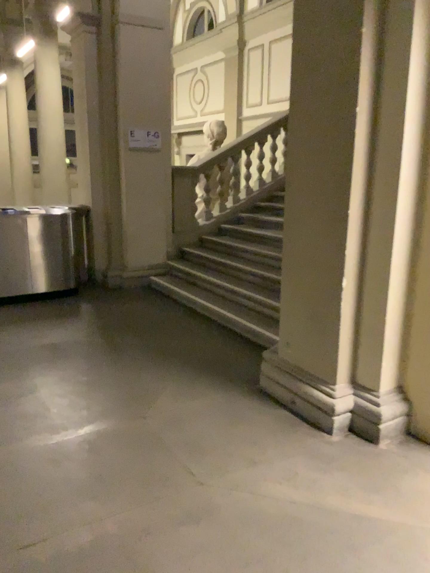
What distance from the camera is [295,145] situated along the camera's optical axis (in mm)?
2840

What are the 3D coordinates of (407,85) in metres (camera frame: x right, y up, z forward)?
(0.96, 0.97, 2.37)

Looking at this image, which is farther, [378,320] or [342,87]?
[378,320]

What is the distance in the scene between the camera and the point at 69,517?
2.05 meters

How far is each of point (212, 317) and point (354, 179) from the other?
2394 millimetres

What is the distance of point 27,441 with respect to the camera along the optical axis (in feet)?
8.64

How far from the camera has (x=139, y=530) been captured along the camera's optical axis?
1.98 metres

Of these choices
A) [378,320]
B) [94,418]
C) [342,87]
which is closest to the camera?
[342,87]

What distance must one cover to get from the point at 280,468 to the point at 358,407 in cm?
61

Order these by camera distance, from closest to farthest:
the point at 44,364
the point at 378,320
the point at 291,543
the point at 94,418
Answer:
the point at 291,543 → the point at 378,320 → the point at 94,418 → the point at 44,364

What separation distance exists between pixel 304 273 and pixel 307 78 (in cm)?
113

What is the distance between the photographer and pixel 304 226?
9.49 ft

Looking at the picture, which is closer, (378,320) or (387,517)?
(387,517)

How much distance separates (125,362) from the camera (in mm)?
3719

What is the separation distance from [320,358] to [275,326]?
4.40 feet

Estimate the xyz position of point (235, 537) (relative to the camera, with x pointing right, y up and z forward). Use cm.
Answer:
(9, -105, 196)

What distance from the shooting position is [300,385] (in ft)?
9.68

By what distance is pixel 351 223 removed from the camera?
261 centimetres

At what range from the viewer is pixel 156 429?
2.76 m

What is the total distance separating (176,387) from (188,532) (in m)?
1.38

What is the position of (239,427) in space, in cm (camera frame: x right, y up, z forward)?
(15, -86, 280)

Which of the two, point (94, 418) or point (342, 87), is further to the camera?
point (94, 418)

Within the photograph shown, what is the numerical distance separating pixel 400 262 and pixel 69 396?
222cm
